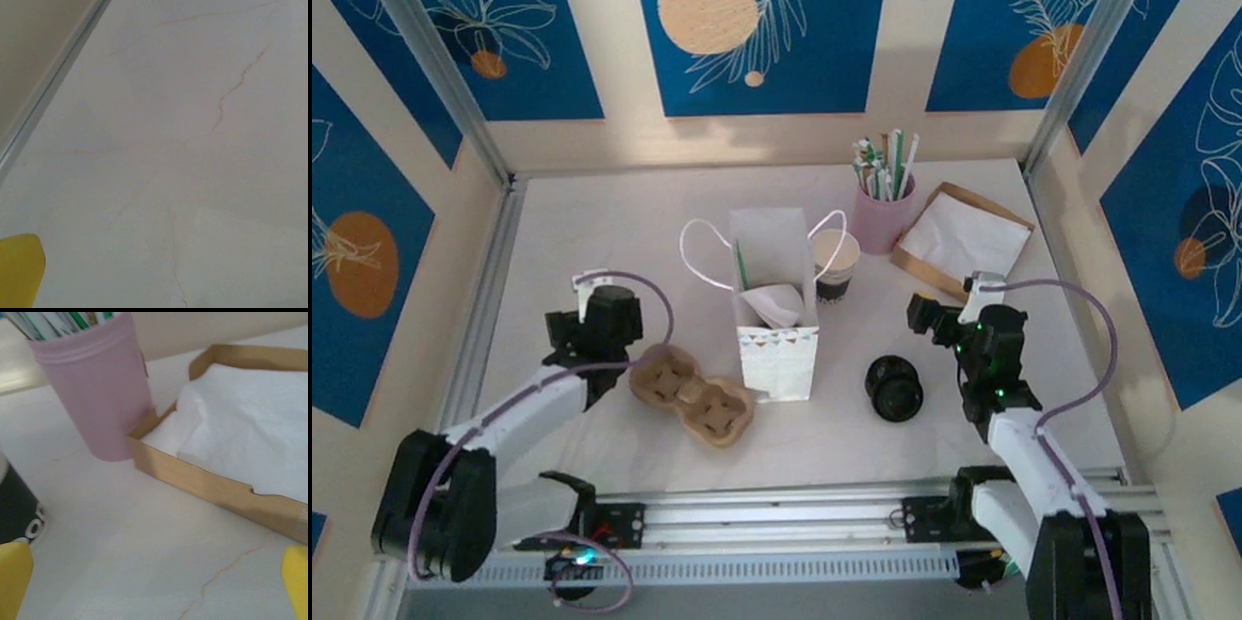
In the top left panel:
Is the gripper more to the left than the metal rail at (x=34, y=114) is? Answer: no
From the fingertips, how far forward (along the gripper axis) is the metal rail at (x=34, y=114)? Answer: about 23.7 cm
